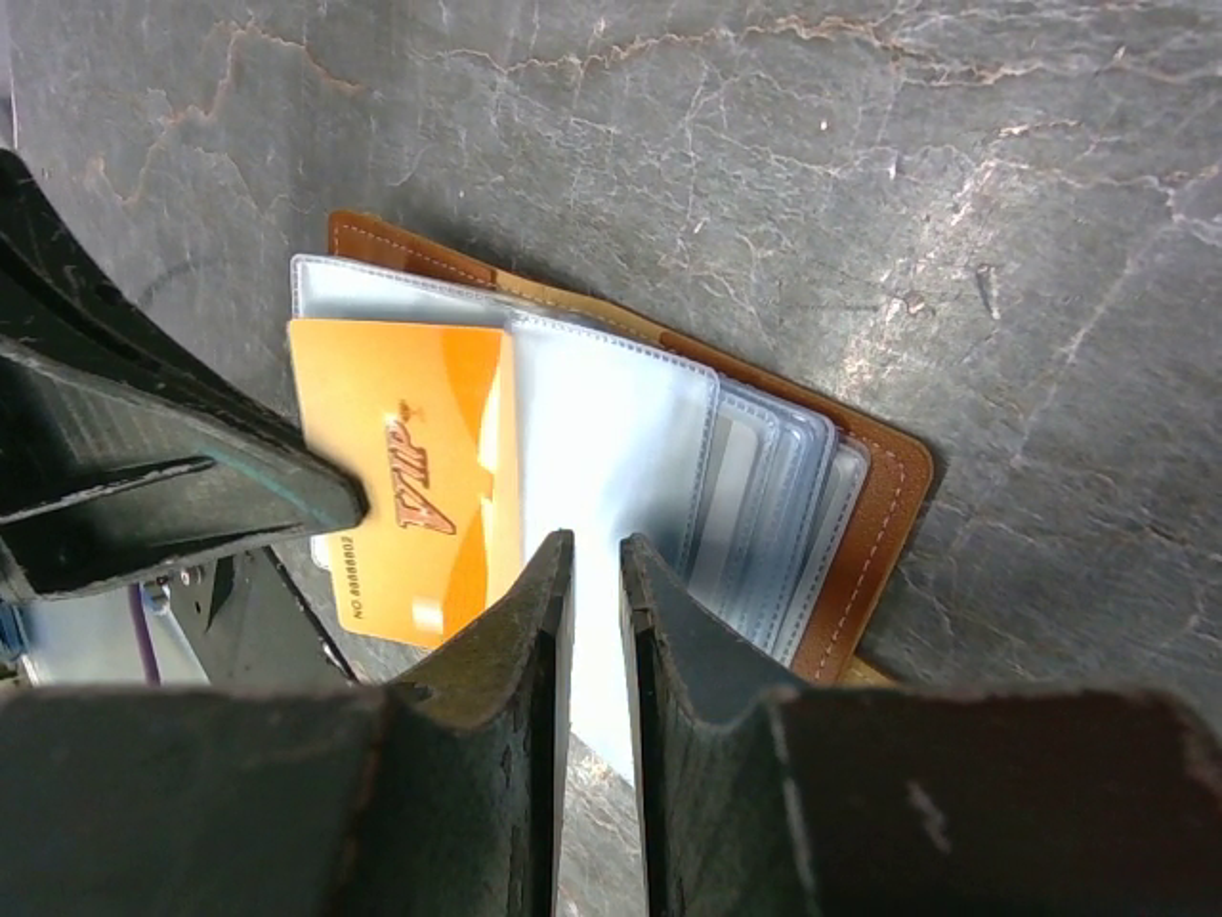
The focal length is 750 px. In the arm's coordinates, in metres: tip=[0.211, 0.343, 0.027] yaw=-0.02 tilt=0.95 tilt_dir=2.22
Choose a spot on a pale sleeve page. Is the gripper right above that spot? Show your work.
Pale sleeve page: pixel (594, 543)
Going straight down, the gripper lands at: (655, 528)
Error right in the picture: about -0.008 m
Error up in the picture: about -0.002 m
Picture right, in the arm's axes = (cos(yaw), sin(yaw)) = (cos(-0.02), sin(-0.02)) = (1.000, -0.020)
Picture up, in the arm's axes = (-sin(yaw), cos(yaw)) = (0.020, 1.000)
Move = error right * picture right + error up * picture up = -0.008 * (1.000, -0.020) + (-0.002) * (0.020, 1.000) = (-0.008, -0.002) m
Target = tip + move = (0.211, 0.343) + (-0.008, -0.002) = (0.203, 0.341) m
Length of the move = sqrt((-0.008)^2 + (-0.002)^2) = 0.008 m
Lined up (within 0.02 m)? 0.008 < 0.02, so yes
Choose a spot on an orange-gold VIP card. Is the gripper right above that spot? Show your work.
Orange-gold VIP card: pixel (409, 478)
Going straight down, the gripper lands at: (655, 528)
Error right in the picture: about -0.054 m
Error up in the picture: about 0.009 m
Picture right, in the arm's axes = (cos(yaw), sin(yaw)) = (cos(-0.02), sin(-0.02)) = (1.000, -0.020)
Picture up, in the arm's axes = (-sin(yaw), cos(yaw)) = (0.020, 1.000)
Move = error right * picture right + error up * picture up = -0.054 * (1.000, -0.020) + 0.009 * (0.020, 1.000) = (-0.054, 0.010) m
Target = tip + move = (0.211, 0.343) + (-0.054, 0.010) = (0.157, 0.353) m
Length of the move = sqrt((-0.054)^2 + 0.010^2) = 0.055 m
Lined up (within 0.02 m)? 0.055 >= 0.02, so no
